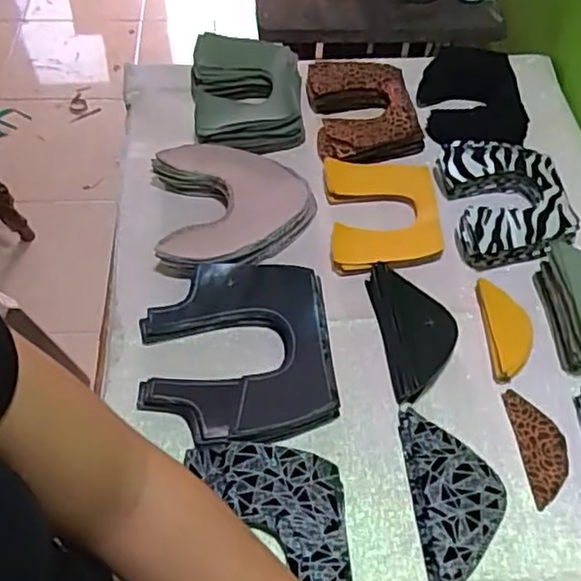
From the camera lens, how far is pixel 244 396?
2.032ft

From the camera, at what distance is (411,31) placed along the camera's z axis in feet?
3.26

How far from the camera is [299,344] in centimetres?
64.5

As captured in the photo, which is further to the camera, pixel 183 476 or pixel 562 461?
pixel 562 461

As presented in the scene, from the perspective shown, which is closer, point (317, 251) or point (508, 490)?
point (508, 490)

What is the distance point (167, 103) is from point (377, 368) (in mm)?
465

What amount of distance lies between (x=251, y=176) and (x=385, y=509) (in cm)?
38.9

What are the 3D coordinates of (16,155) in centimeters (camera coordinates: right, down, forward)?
(-80.9, -40.0, 187.9)

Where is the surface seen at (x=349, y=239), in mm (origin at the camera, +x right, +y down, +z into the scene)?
(66, -57, 721)

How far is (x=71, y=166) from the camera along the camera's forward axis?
1819 mm

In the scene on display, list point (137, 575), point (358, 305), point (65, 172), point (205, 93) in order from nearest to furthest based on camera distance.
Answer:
point (137, 575) < point (358, 305) < point (205, 93) < point (65, 172)

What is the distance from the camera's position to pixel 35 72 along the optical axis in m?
2.19

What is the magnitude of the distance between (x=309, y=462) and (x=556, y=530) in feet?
0.74

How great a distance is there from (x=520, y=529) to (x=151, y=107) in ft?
2.19

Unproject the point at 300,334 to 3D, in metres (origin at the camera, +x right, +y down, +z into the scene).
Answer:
(0.010, 0.044, 0.650)

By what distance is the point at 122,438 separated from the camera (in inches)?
14.24

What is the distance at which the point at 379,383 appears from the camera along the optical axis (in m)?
0.65

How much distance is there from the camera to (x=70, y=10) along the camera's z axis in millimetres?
2435

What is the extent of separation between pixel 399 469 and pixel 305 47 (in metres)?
0.68

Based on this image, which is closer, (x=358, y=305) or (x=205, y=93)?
(x=358, y=305)

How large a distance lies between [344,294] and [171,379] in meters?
0.21

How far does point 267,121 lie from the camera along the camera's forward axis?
0.78m

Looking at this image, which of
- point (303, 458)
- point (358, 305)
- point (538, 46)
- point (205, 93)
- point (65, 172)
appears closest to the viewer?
point (303, 458)
